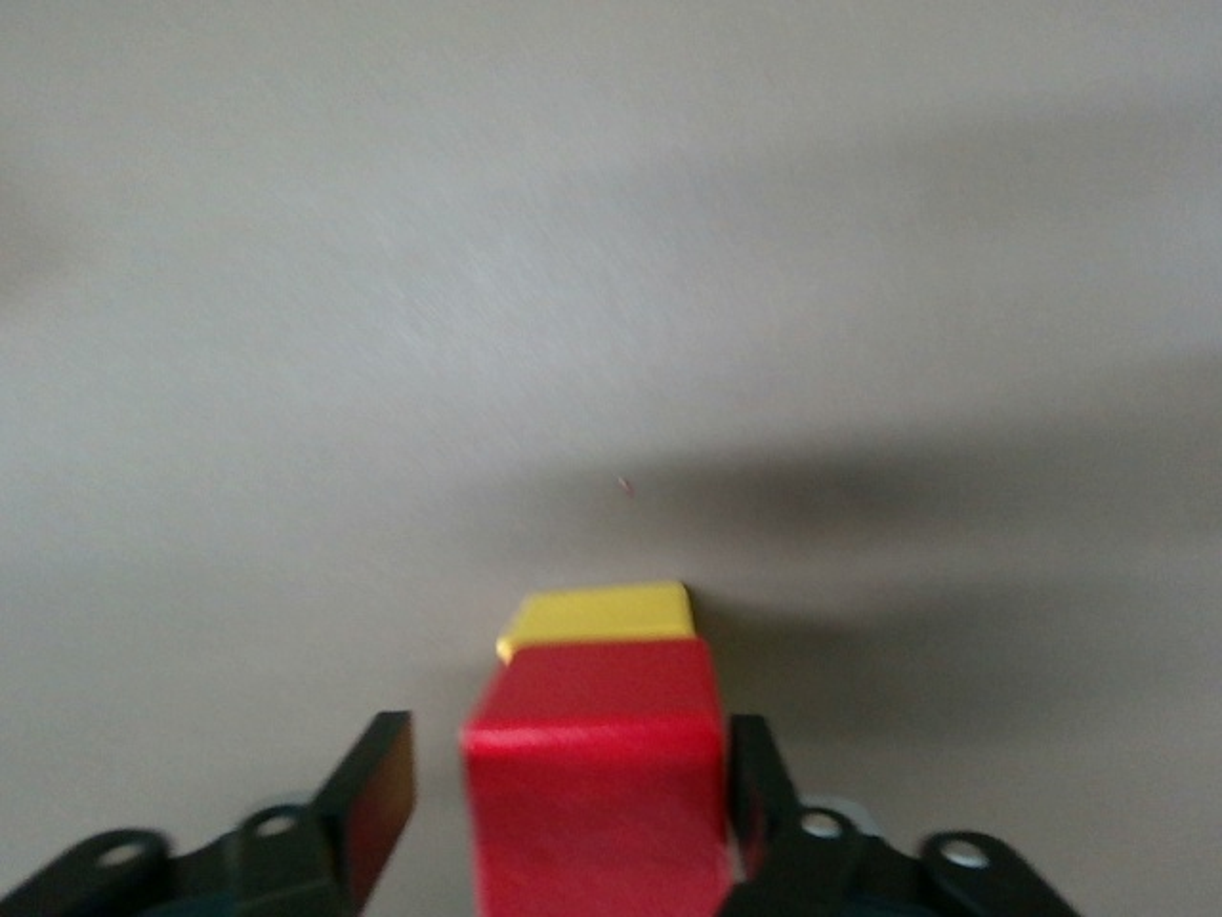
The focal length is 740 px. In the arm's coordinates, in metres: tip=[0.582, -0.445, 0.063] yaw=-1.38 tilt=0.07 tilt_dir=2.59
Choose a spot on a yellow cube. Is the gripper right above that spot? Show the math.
Yellow cube: at (646, 610)
Where the gripper would land: (570, 746)
Error right in the picture: about 0.016 m
Error up in the picture: about 0.016 m
Picture right, in the arm's axes = (cos(yaw), sin(yaw)) = (cos(-1.38), sin(-1.38)) = (0.190, -0.982)
Picture up, in the arm's axes = (-sin(yaw), cos(yaw)) = (0.982, 0.190)
Move = error right * picture right + error up * picture up = 0.016 * (0.190, -0.982) + 0.016 * (0.982, 0.190) = (0.019, -0.013) m
Target = tip + move = (0.582, -0.445) + (0.019, -0.013) = (0.601, -0.458) m
Length of the move = sqrt(0.019^2 + (-0.013)^2) = 0.023 m
Lined up (within 0.02 m)? 0.023 >= 0.02, so no
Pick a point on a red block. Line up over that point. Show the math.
Red block: at (592, 740)
Where the gripper would land: (570, 746)
Error right in the picture: about 0.007 m
Error up in the picture: about 0.014 m
Picture right, in the arm's axes = (cos(yaw), sin(yaw)) = (cos(-1.38), sin(-1.38)) = (0.190, -0.982)
Picture up, in the arm's axes = (-sin(yaw), cos(yaw)) = (0.982, 0.190)
Move = error right * picture right + error up * picture up = 0.007 * (0.190, -0.982) + 0.014 * (0.982, 0.190) = (0.015, -0.004) m
Target = tip + move = (0.582, -0.445) + (0.015, -0.004) = (0.597, -0.449) m
Length of the move = sqrt(0.015^2 + (-0.004)^2) = 0.016 m
Lined up before the move (within 0.02 m)? 0.016 < 0.02, so yes
